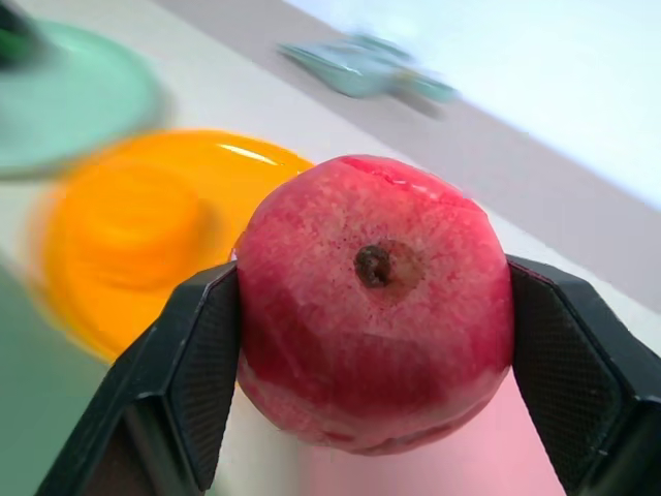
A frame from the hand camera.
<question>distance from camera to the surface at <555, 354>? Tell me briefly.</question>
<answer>It's roughly 2.8 in from the lens.</answer>
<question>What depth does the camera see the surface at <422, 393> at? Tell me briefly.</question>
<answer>The camera is 3.0 in from the surface at <422, 393>.</answer>
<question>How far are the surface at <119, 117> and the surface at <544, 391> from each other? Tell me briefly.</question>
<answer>My estimate is 14.2 in.</answer>
